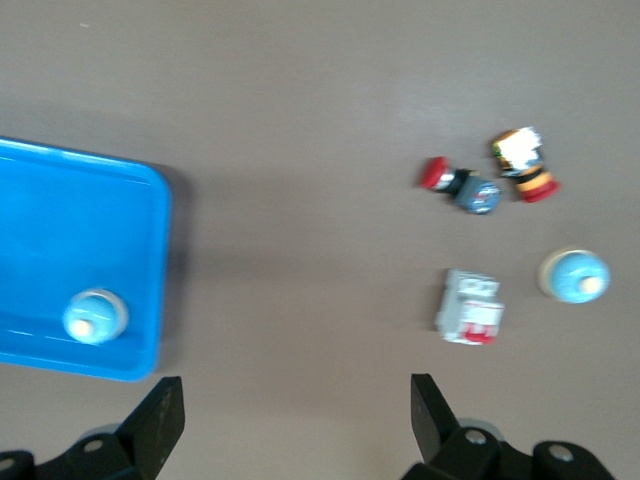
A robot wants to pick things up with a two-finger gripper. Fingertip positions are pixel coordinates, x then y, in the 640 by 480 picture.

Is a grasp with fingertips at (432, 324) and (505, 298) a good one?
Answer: Yes

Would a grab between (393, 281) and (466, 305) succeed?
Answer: No

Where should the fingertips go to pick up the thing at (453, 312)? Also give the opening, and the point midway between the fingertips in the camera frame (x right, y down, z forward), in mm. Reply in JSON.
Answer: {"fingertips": [[429, 313], [509, 301]], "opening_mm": 90, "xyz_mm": [165, 74, 431]}

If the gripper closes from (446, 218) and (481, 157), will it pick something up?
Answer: Yes

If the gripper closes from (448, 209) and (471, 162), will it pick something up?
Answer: Yes

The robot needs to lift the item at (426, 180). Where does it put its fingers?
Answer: [[444, 208], [472, 161]]

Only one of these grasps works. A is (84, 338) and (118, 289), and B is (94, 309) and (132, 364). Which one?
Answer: A

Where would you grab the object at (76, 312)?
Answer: [[85, 286], [112, 343]]

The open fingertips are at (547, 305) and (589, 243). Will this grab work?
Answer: Yes

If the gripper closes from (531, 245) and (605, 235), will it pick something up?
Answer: No

